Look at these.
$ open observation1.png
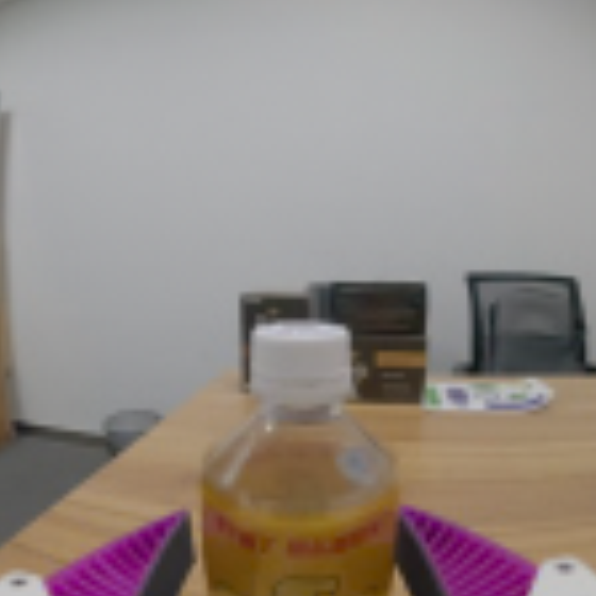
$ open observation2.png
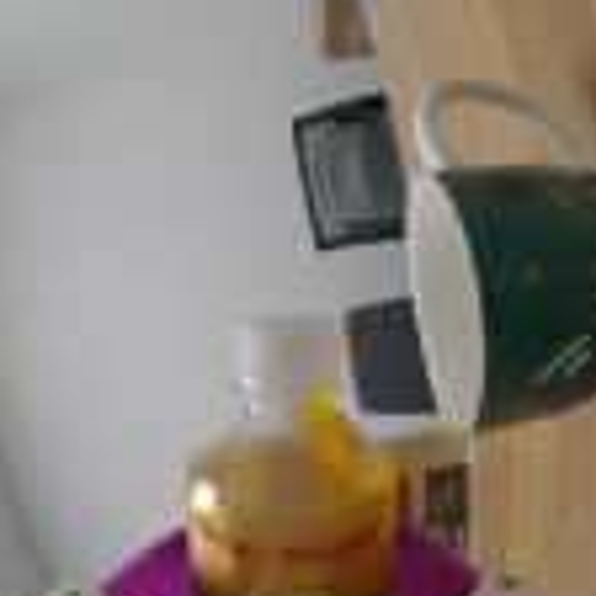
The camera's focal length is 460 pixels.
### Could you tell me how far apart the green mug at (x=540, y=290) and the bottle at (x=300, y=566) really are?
0.08 metres.

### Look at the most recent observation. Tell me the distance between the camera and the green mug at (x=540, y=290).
0.10 metres.

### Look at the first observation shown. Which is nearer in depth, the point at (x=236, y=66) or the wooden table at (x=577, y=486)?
The wooden table at (x=577, y=486).

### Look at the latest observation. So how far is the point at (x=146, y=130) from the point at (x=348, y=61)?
0.82 metres.

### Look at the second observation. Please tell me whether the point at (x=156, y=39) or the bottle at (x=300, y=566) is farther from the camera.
The point at (x=156, y=39).

